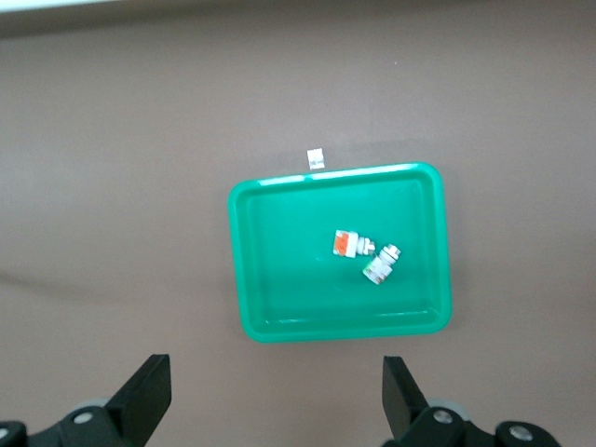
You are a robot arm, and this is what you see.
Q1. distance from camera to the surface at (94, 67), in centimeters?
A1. Roughly 60.5 centimeters.

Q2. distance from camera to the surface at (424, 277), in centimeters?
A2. Roughly 58.0 centimeters.

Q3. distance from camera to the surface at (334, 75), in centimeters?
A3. Roughly 56.4 centimeters.

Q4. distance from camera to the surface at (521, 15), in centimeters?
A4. Roughly 52.6 centimeters.

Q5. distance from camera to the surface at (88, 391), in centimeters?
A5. Roughly 67.4 centimeters.

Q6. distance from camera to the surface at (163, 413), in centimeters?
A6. Roughly 14.2 centimeters.

